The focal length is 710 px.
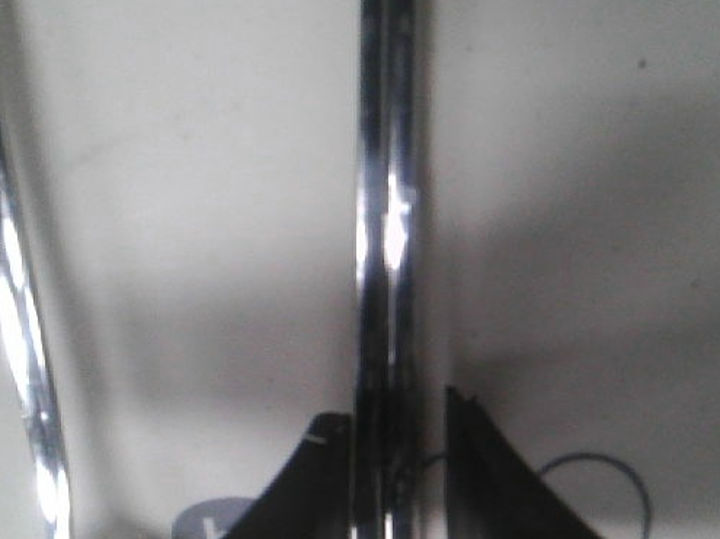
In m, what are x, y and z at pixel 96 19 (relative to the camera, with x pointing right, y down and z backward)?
(-0.041, -0.039, -0.114)

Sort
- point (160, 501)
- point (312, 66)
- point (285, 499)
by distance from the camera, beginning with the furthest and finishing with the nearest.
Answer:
1. point (160, 501)
2. point (312, 66)
3. point (285, 499)

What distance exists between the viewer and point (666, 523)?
0.127 m

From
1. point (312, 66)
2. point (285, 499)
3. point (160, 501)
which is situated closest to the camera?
point (285, 499)

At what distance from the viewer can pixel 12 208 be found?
4.82 inches

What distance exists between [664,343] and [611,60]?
4.7cm

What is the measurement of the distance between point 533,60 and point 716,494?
0.268 feet

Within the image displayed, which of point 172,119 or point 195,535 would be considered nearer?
point 172,119

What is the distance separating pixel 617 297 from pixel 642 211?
0.015 meters

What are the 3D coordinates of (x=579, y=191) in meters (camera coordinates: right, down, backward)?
(0.035, -0.013, -0.113)

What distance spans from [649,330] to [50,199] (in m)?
0.102

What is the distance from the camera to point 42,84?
0.118 m

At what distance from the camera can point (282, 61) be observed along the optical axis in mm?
113

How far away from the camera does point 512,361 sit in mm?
122

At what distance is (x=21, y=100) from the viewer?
0.119m

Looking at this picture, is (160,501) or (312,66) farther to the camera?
(160,501)

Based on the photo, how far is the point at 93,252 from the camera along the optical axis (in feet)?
0.409

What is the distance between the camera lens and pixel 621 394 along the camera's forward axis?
121 millimetres

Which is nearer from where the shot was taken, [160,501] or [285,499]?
[285,499]

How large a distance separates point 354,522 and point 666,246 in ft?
0.238

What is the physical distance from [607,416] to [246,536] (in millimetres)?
71

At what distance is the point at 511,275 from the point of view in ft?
0.387

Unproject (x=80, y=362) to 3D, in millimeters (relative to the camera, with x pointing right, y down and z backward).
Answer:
(-50, 17, -131)
